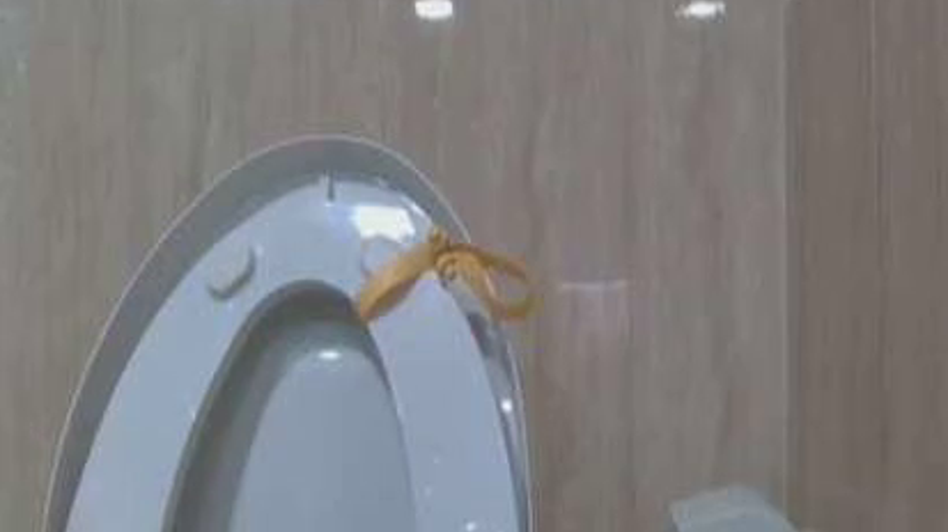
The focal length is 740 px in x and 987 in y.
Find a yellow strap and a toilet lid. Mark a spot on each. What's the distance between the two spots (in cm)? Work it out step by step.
Yellow strap: pixel (439, 255), depth ≈ 61.8 cm
Toilet lid: pixel (265, 450), depth ≈ 64.2 cm
Gap in the image plane ≈ 19.9 cm
Depth gap = 64.2 - 61.8 = 2.4 cm
Straight-line distance = sqrt(gap in the image plane^2 + depth gap^2) = sqrt(19.9^2 + 2.4^2) = 20.0 cm
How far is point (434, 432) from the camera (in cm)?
58.5
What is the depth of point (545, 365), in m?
0.910
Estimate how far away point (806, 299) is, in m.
0.836
